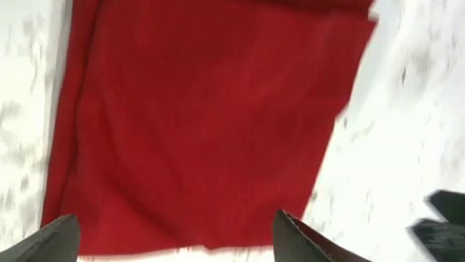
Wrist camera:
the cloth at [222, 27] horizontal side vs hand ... Right.
